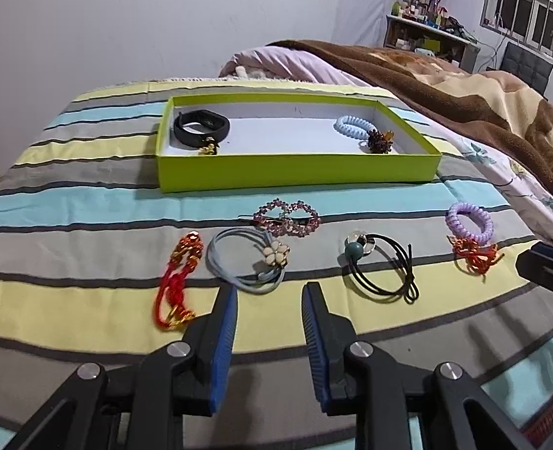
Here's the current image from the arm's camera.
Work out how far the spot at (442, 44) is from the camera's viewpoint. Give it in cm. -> It's roughly 186.4 centimeters from the lens.
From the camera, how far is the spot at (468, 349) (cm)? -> 15.5 centimeters.
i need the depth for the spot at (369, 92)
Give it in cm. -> The camera is 49.5 centimeters from the spot at (369, 92).
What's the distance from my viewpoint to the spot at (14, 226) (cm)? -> Somewhere near 18.3 centimeters.
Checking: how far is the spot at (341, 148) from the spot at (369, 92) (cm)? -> 25.4 centimeters
